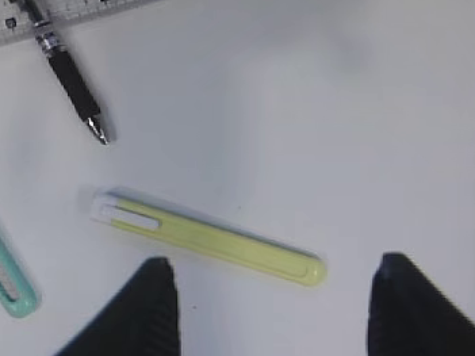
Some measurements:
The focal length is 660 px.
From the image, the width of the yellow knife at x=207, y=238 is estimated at 1.7 centimeters.
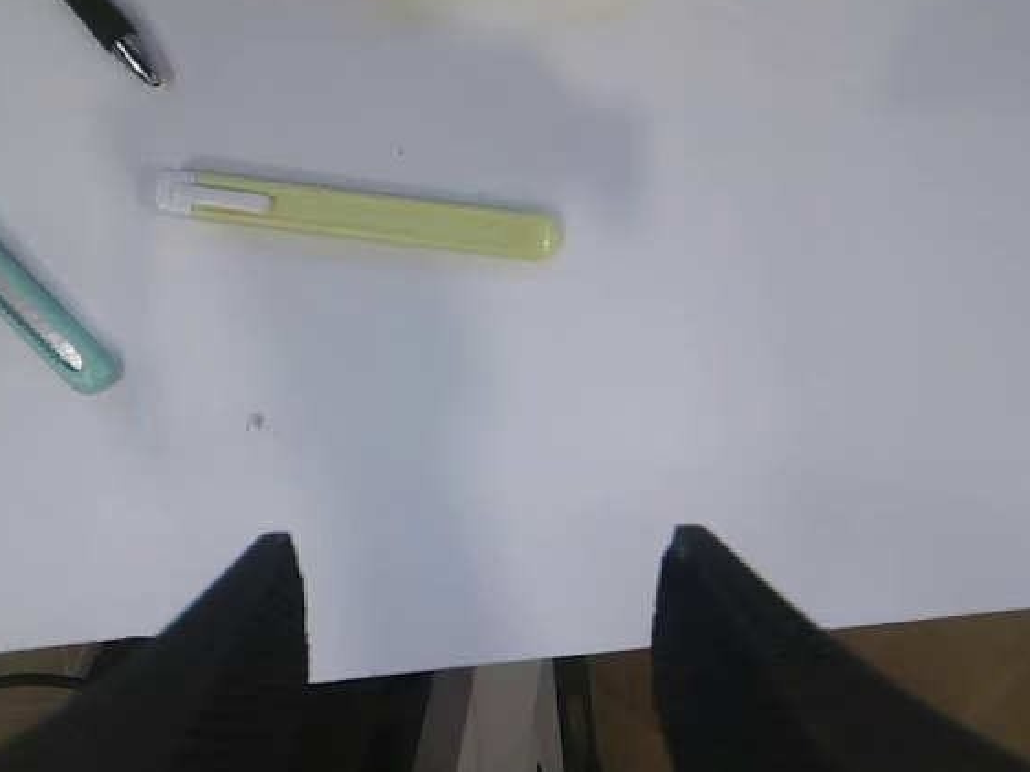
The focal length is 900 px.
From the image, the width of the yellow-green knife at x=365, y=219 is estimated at 1.5 centimeters.
